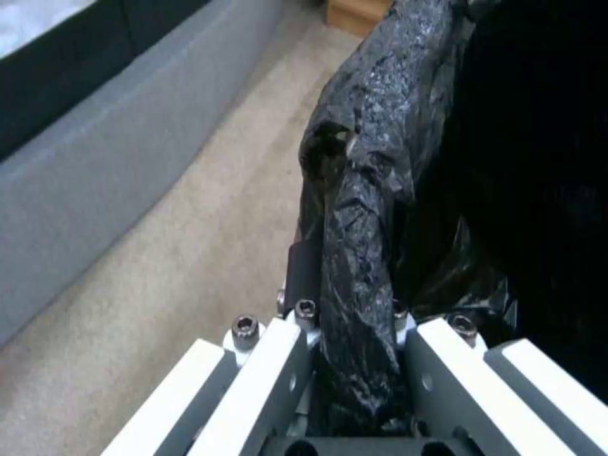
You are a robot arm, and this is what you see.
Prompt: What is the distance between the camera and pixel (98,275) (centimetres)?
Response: around 50.6 cm

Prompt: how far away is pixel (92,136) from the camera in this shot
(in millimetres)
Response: around 433 mm

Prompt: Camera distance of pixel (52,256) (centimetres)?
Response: around 44.3 cm

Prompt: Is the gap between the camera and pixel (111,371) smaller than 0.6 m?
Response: yep

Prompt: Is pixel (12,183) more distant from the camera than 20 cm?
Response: yep

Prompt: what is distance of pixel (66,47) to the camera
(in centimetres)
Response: around 37.3 cm

